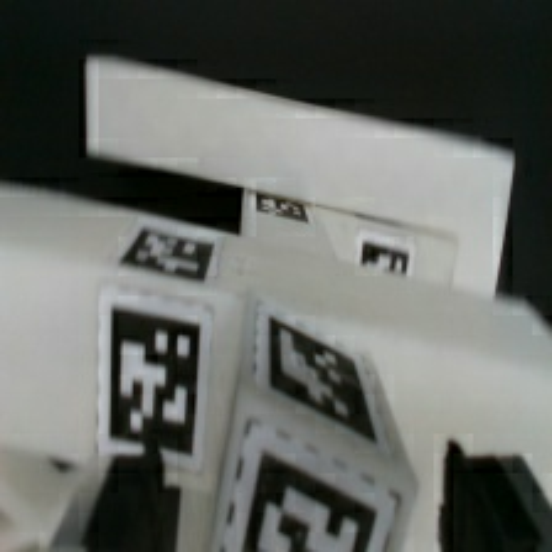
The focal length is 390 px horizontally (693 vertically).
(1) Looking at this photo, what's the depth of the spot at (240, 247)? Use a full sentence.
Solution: The estimated depth of the spot at (240, 247) from the camera is 0.113 meters.
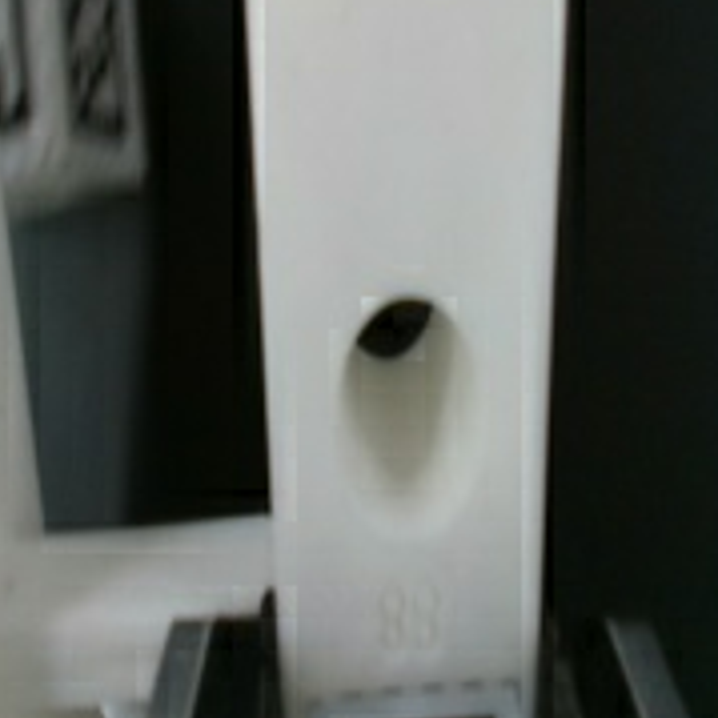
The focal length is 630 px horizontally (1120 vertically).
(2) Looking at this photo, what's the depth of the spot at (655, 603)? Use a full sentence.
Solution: The estimated depth of the spot at (655, 603) from the camera is 0.134 meters.
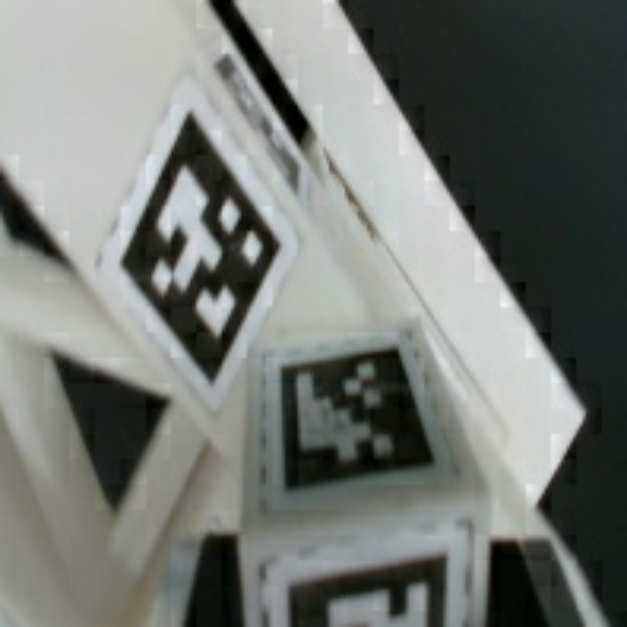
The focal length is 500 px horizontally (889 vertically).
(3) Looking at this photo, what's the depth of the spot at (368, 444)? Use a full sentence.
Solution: The estimated depth of the spot at (368, 444) from the camera is 0.070 meters.
